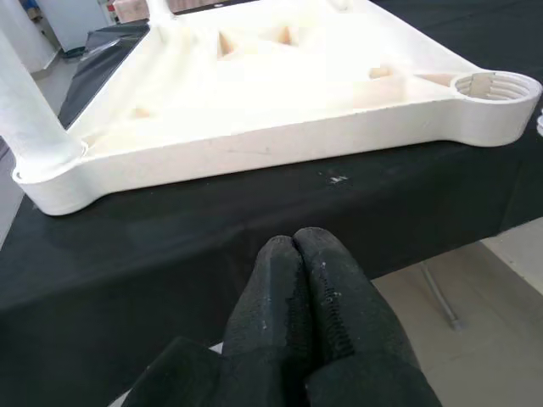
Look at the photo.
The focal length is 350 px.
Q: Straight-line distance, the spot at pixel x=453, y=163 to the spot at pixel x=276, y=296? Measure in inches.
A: approximately 7.6 inches
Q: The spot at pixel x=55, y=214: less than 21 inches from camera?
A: yep
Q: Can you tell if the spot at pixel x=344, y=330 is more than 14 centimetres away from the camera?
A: nope
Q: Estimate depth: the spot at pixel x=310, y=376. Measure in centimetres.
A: approximately 5.9 centimetres
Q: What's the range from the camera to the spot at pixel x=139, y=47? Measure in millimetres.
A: approximately 377 millimetres
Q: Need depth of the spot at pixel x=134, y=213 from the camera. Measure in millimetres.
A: approximately 227 millimetres
